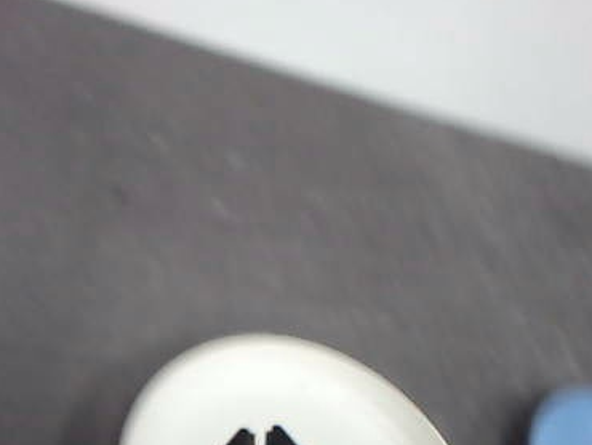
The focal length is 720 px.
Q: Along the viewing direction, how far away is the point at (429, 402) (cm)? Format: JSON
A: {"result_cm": 48.6}
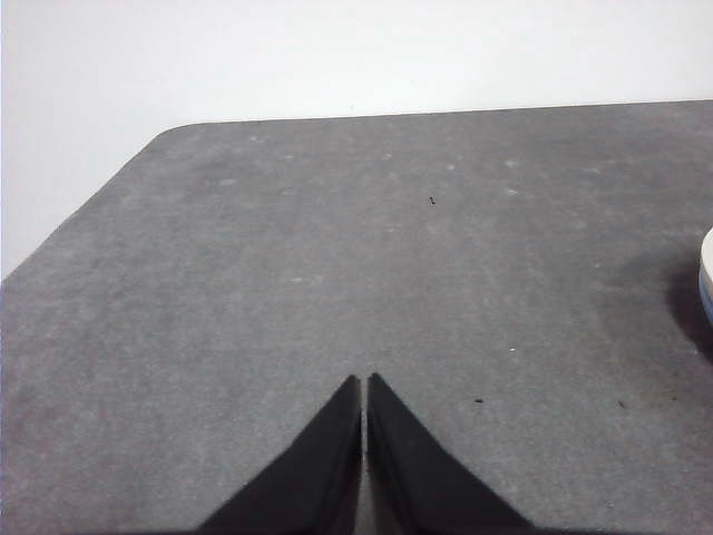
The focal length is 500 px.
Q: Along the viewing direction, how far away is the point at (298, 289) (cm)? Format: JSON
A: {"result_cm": 36.4}
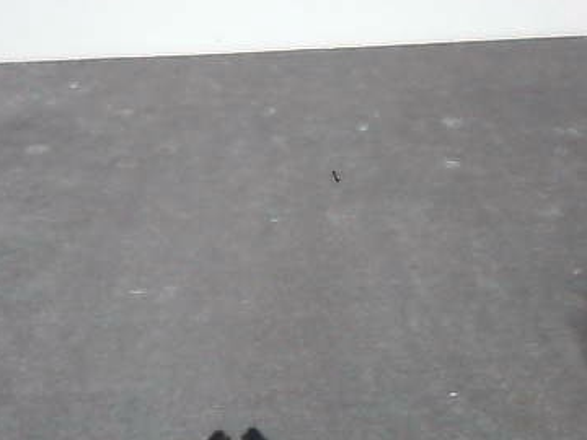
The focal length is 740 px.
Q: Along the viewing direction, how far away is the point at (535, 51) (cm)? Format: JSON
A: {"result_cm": 69.9}
